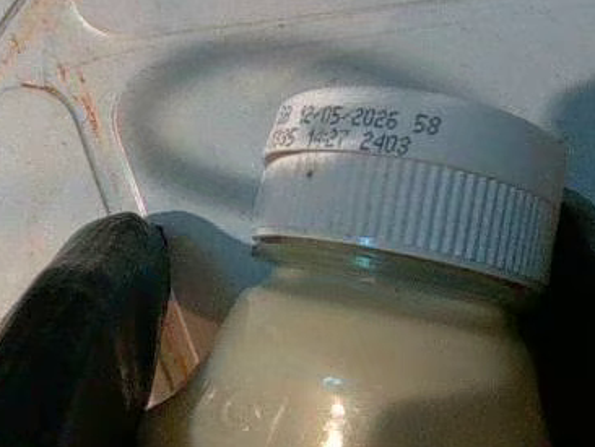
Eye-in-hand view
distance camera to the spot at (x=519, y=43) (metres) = 0.11
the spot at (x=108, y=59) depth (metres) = 0.10
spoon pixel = not in frame
